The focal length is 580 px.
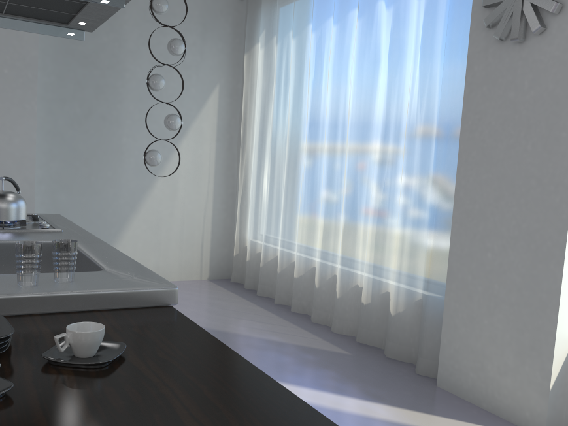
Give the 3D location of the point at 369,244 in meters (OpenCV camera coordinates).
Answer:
(0.62, 0.23, 4.25)

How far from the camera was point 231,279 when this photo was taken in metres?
6.23

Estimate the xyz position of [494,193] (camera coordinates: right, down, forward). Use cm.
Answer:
(117, -11, 325)

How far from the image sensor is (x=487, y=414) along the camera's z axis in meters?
3.20

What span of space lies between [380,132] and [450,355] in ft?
5.28

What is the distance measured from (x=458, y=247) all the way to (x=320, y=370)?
1.17m

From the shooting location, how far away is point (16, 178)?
455cm

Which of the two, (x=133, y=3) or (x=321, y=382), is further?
(x=133, y=3)

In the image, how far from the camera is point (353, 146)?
14.6ft

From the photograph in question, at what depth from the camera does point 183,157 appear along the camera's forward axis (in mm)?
6126

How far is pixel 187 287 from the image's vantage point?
595 centimetres

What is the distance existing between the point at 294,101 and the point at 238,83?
4.41 ft

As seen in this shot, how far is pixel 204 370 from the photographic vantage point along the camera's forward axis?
46.7 inches

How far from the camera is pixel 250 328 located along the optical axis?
4569mm

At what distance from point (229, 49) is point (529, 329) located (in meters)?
4.43

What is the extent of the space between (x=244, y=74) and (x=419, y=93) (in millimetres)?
2677

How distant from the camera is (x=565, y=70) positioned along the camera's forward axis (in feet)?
9.51

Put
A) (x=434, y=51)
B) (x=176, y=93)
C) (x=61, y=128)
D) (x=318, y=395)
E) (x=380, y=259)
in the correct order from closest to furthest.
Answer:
1. (x=318, y=395)
2. (x=434, y=51)
3. (x=380, y=259)
4. (x=61, y=128)
5. (x=176, y=93)

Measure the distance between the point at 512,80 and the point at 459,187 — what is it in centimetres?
67

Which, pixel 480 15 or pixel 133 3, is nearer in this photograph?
pixel 480 15

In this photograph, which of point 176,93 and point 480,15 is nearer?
point 480,15

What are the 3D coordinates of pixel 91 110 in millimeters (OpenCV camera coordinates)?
(-1874, -1000, 5611)

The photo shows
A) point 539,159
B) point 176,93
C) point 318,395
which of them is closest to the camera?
point 539,159
